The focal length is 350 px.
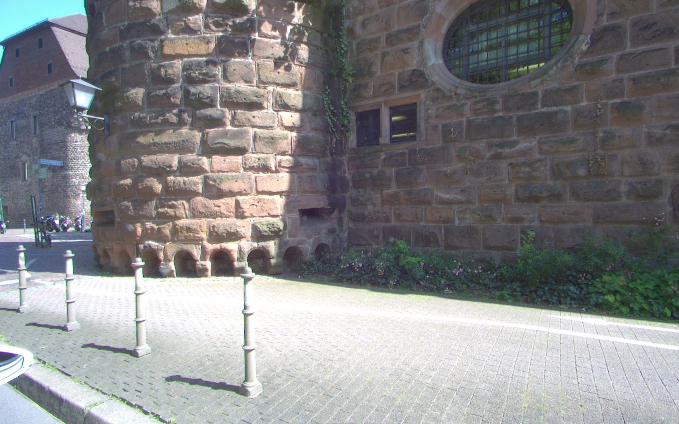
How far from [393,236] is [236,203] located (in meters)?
3.35

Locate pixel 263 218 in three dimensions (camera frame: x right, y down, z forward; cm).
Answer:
(-154, 1, 697)

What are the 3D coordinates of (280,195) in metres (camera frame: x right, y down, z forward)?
(-1.21, -0.45, 7.12)

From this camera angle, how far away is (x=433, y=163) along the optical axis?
23.2ft

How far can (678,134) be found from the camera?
5167 millimetres

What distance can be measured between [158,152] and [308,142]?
9.68 feet

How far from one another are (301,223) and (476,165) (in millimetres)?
3721

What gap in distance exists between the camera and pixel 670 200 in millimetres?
5254

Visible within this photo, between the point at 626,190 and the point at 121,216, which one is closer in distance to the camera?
the point at 626,190

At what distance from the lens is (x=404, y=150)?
7.39 m

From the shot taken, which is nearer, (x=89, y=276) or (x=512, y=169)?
(x=512, y=169)

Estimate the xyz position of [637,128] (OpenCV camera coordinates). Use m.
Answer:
(4.66, -1.35, 5.43)

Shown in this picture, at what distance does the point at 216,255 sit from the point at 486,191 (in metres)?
5.52

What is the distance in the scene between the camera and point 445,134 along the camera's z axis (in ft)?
22.6

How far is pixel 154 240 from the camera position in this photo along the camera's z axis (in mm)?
6891

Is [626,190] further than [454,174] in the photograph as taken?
No

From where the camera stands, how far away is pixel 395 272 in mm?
6328

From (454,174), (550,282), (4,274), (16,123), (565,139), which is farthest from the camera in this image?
(16,123)

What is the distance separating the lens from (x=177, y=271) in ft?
22.9

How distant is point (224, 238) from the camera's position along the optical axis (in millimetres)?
6788

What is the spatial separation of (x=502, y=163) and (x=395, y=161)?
2088 mm

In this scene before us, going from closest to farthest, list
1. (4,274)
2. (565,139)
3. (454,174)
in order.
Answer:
(565,139), (454,174), (4,274)

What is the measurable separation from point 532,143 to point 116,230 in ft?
27.2
